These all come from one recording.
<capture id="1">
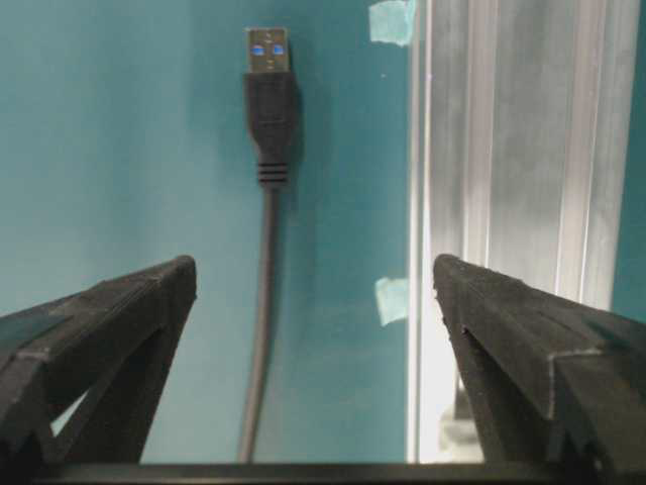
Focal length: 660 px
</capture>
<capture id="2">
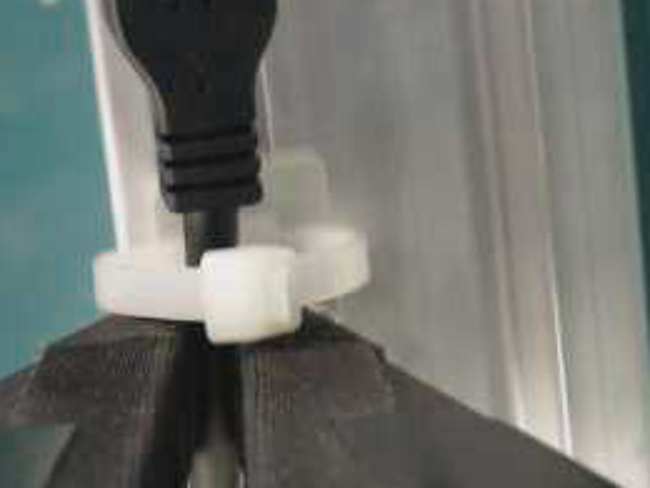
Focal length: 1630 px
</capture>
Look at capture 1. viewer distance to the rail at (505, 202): 0.20 metres.
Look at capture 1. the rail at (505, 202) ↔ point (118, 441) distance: 0.13 metres.
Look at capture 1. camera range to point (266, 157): 0.20 metres.
